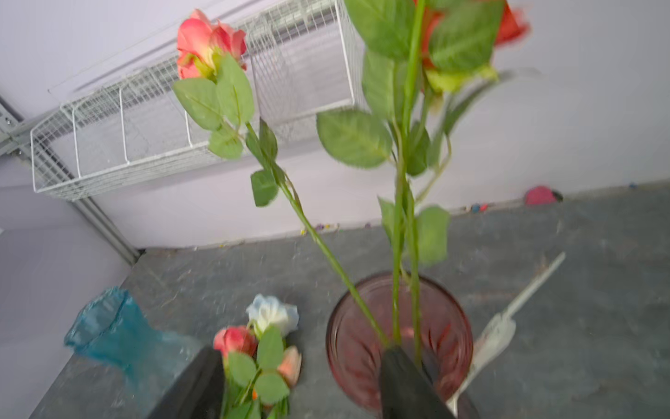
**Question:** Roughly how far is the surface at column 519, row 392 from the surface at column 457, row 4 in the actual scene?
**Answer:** 38.5 centimeters

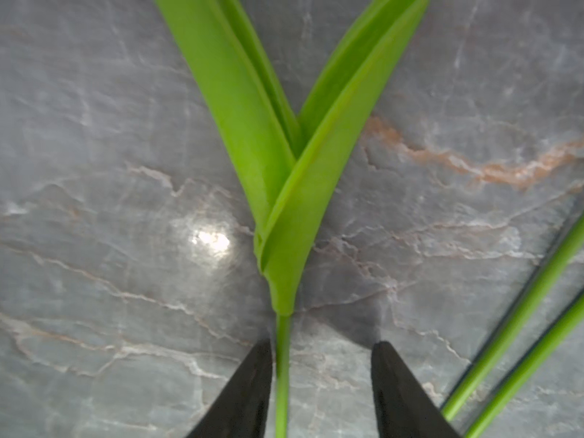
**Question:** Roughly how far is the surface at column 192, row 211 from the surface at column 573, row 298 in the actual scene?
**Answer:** 15.4 centimeters

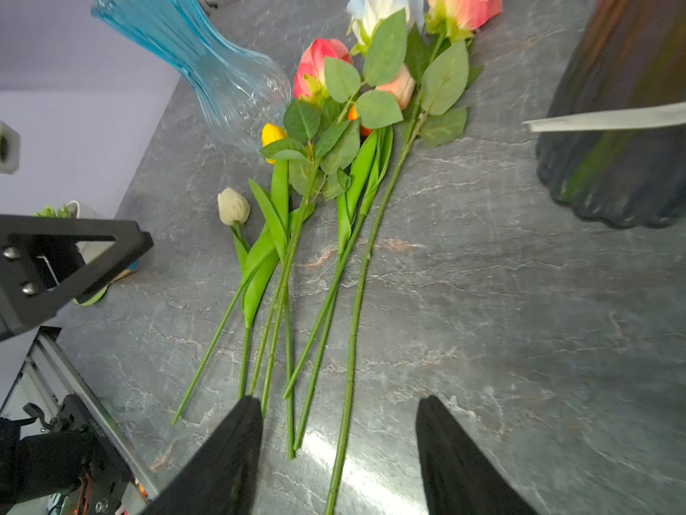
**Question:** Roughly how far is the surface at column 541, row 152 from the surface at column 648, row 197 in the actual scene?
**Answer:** 6.3 centimeters

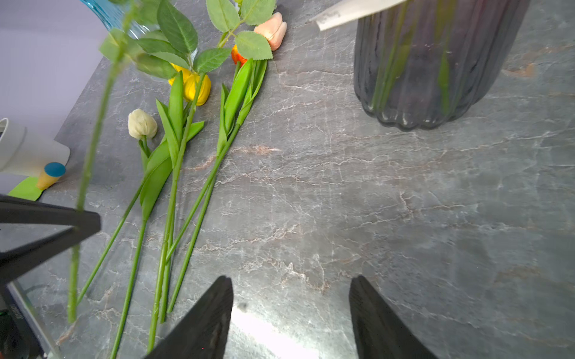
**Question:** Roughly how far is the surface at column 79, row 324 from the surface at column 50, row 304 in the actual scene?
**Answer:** 8.3 centimeters

